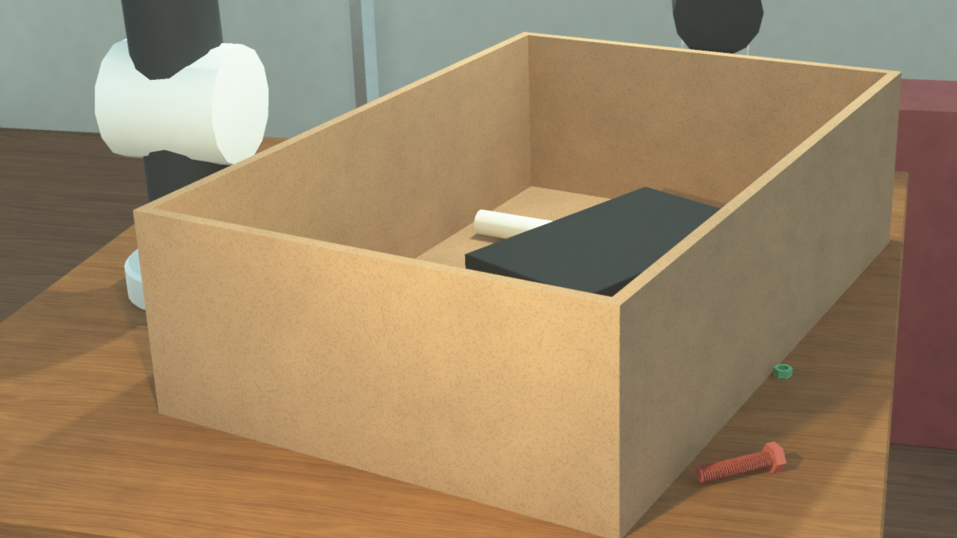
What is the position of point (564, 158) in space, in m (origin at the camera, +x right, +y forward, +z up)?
(0.092, 1.634, 0.117)

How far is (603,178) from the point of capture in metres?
1.618

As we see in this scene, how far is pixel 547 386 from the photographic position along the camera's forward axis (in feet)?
3.287

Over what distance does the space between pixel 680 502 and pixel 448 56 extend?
143.13 inches

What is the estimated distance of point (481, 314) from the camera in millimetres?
1009

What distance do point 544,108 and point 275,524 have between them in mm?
702

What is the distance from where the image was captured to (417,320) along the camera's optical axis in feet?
3.410

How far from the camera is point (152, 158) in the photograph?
1359 millimetres

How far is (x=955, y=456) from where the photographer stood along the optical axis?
289.0 cm

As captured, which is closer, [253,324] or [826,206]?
[253,324]

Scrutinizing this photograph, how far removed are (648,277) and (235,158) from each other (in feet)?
1.622

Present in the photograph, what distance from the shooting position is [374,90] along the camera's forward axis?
4.600 meters

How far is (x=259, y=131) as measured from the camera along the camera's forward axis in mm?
1389

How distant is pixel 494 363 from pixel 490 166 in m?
0.590

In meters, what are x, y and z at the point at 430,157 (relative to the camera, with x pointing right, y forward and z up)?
(-0.046, 1.477, 0.107)

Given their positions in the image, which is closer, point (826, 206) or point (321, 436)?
point (321, 436)

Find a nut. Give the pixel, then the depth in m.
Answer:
(783,371), 1.225 m

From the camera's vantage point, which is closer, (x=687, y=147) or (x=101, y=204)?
(x=687, y=147)
